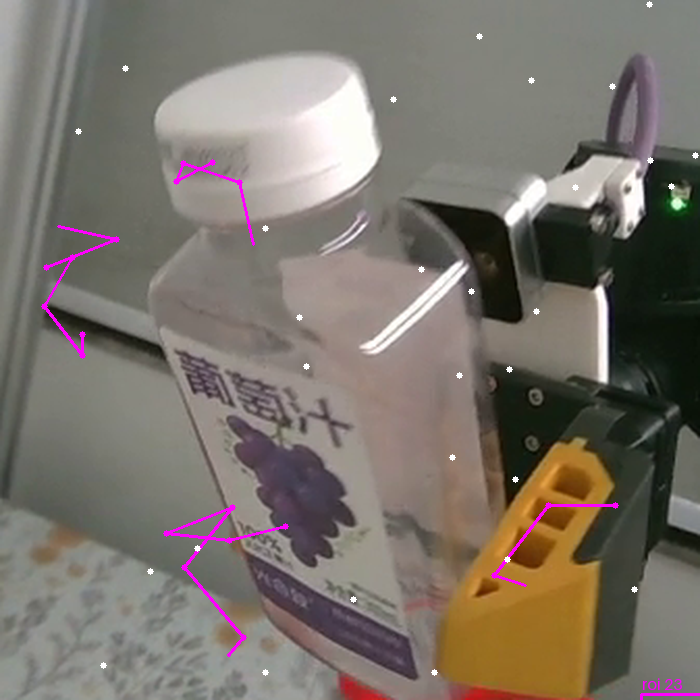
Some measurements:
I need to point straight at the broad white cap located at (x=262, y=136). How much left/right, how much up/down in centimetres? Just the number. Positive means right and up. -1.5, 2.9
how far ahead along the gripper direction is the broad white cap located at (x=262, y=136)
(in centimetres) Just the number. 5.7
